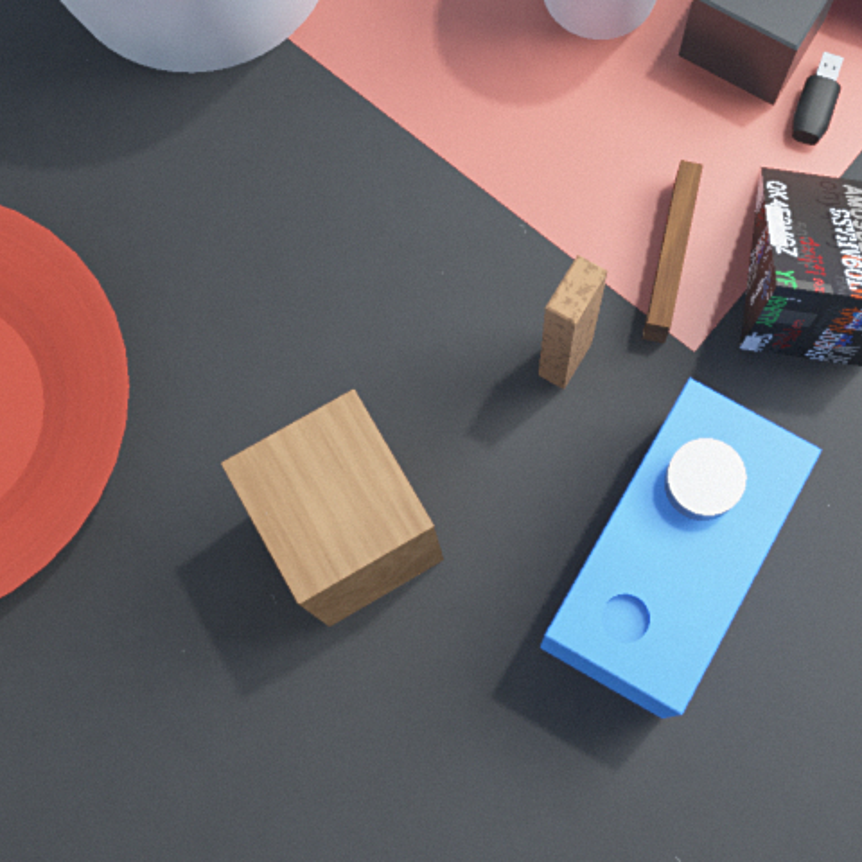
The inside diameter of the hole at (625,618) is 16 mm.
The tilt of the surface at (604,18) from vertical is 6 degrees.
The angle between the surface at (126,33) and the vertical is 9 degrees.
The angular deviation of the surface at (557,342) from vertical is 0 degrees.
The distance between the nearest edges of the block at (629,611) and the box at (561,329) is 40 mm.
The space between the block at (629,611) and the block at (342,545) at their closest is 46 mm.
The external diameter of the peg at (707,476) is 25 mm.
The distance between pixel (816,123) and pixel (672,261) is 84 mm.
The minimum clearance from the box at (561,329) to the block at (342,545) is 66 mm.
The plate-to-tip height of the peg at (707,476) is 12 mm.
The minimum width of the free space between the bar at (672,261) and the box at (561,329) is 19 mm.
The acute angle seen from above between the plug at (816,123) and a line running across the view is 70 degrees.
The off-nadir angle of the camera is 14 degrees.
